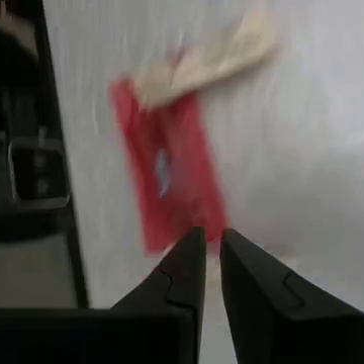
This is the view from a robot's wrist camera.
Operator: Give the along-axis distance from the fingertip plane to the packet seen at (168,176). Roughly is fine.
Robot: Close to 9 cm.
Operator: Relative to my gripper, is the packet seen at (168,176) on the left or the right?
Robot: Looks like left.
